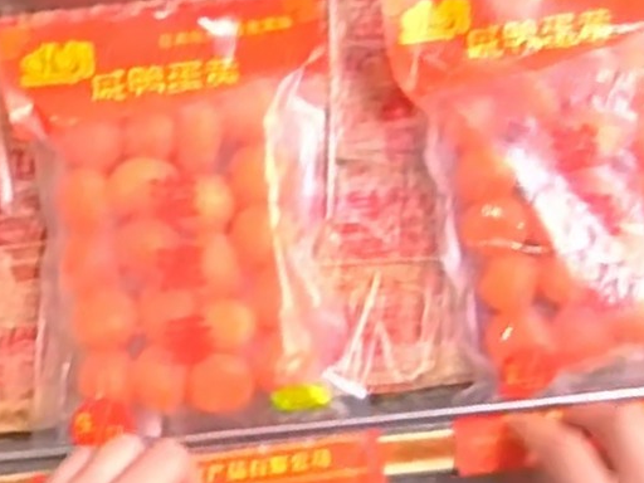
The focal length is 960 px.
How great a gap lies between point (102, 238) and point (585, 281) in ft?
0.70

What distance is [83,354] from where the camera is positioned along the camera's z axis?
42.1cm

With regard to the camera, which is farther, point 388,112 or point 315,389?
point 388,112

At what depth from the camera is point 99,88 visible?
44.4 cm

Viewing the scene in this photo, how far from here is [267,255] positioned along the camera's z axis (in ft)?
1.39

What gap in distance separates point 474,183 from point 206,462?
17.1 centimetres

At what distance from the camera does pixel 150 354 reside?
1.372ft

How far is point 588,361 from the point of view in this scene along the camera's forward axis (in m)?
0.42

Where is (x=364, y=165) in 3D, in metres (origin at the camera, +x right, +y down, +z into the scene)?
(0.020, -0.036, 0.454)

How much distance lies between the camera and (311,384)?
41.4 centimetres

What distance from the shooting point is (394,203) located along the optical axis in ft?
1.48

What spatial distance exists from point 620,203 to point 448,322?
92 millimetres

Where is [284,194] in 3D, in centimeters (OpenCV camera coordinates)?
(-1.7, -2.1, 43.0)

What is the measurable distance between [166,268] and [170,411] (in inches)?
2.49

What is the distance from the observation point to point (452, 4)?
0.45 metres

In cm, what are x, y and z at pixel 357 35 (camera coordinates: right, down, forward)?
(1.7, -9.9, 46.4)

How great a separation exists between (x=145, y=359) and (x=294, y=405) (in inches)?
2.70

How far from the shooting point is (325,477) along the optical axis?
1.348 ft

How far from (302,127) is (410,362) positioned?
0.389 ft
